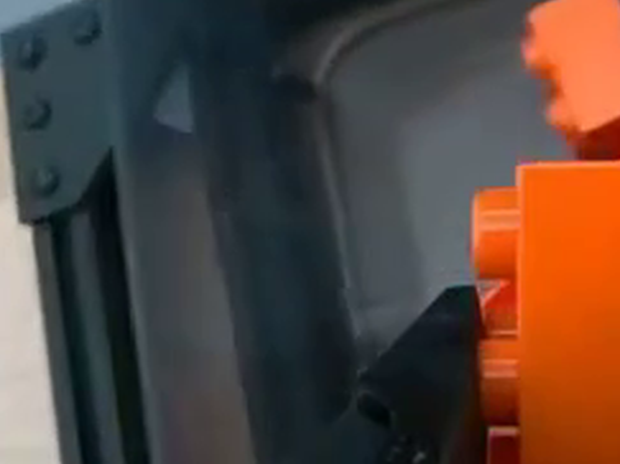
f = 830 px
### In the actual world, the spot at column 54, row 294 is how far from the spot at column 383, row 228?
9.3 centimetres

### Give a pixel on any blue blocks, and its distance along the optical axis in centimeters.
no blue blocks in view

### Is the spot at column 386, row 424 less than 13 centimetres away from where the picture was taken? Return a boolean.
true

### Find an orange brick. Give the pixel, then the depth in centimeters.
column 595, row 373, 7.8 centimetres

